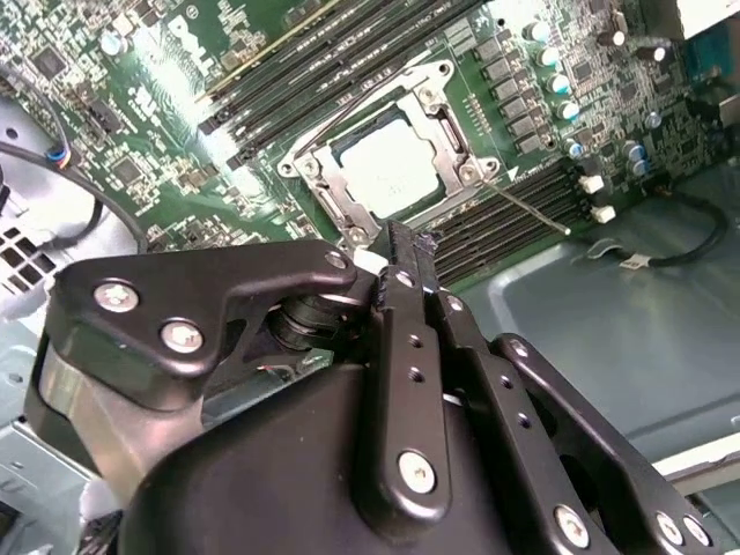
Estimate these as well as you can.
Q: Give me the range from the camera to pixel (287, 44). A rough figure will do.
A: roughly 21cm
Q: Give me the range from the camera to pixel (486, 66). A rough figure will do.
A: roughly 22cm
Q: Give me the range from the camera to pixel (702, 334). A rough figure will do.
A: roughly 18cm
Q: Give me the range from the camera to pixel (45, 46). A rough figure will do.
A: roughly 21cm
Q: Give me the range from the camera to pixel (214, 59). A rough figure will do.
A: roughly 22cm
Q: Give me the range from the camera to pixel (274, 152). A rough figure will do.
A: roughly 24cm
